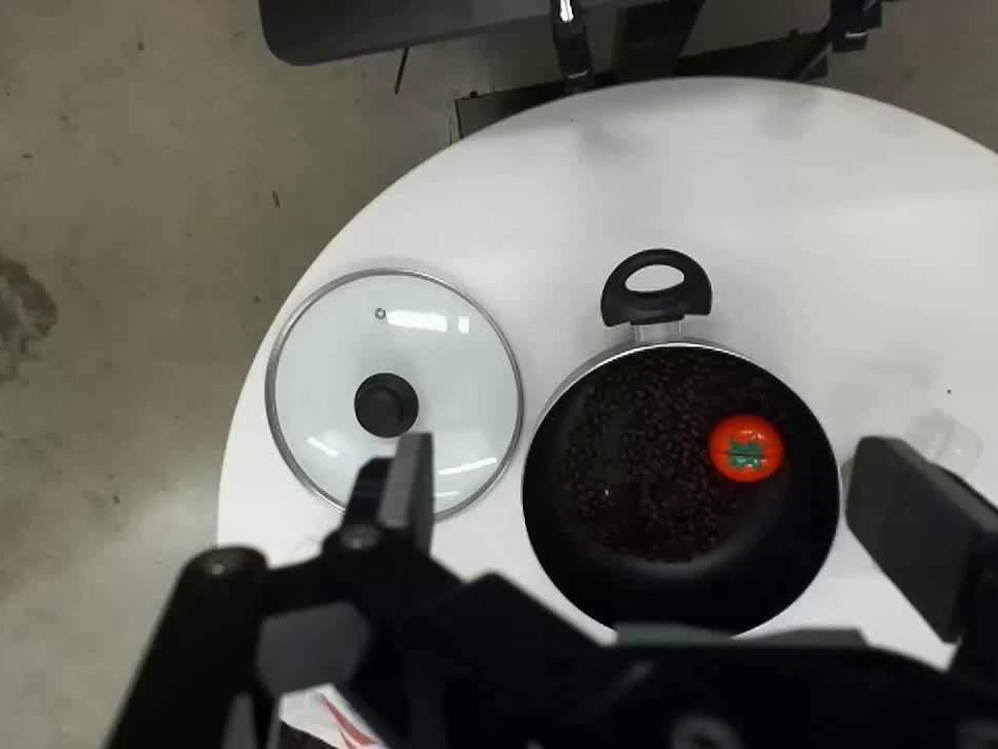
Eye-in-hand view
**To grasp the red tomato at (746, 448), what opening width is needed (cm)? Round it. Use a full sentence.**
To fit around the red tomato at (746, 448), the fingers should spread 6 cm.

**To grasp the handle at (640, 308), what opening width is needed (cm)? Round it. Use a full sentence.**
To fit around the handle at (640, 308), the fingers should spread 6 cm.

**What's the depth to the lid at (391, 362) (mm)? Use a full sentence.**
Measured from the camera, the lid at (391, 362) is 739 mm away.

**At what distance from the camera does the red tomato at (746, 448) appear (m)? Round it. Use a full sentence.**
The distance between the lens and the red tomato at (746, 448) is 0.65 m.

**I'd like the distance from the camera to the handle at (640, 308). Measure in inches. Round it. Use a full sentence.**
In this image, the depth of the handle at (640, 308) is roughly 23 in.

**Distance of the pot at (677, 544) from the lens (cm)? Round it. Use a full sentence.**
Relative to the camera, the pot at (677, 544) sits at a depth of 71 cm.

